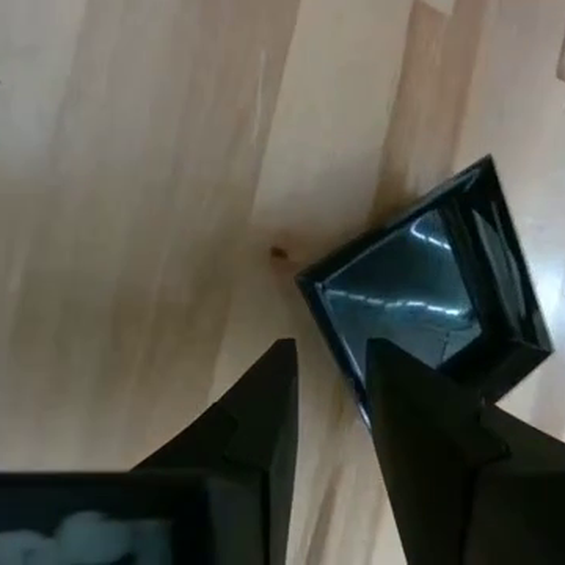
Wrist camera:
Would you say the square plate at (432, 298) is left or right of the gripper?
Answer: right
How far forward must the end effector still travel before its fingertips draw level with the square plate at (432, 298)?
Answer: 3.1 centimeters
